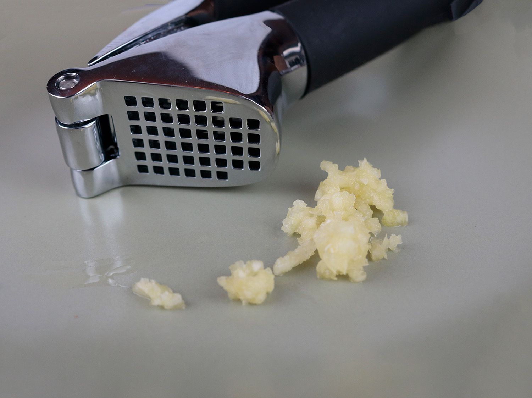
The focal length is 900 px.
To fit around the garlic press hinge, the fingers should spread 1.4 centimeters.
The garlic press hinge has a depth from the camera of 22.6 centimeters.
